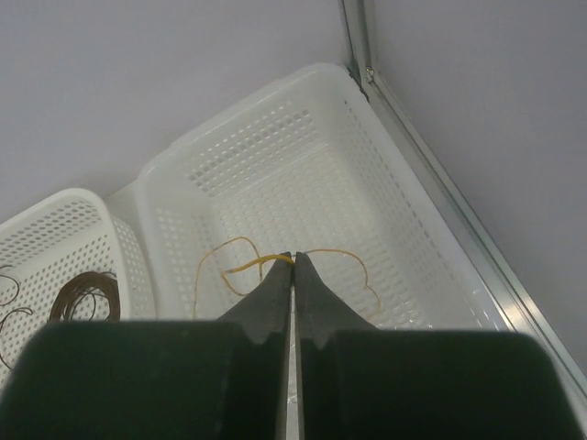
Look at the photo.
I want the one farther from the camera, point (x=510, y=307) or point (x=553, y=269).
A. point (x=553, y=269)
B. point (x=510, y=307)
B.

I want the one farther from the camera, point (x=391, y=247) or point (x=98, y=289).
A. point (x=391, y=247)
B. point (x=98, y=289)
B.

I want the one farther from the camera, point (x=571, y=298) or point (x=283, y=147).
A. point (x=283, y=147)
B. point (x=571, y=298)
A.

From the camera, how far is point (x=206, y=70)?
A. 43.7 cm
B. 67.1 cm
A.

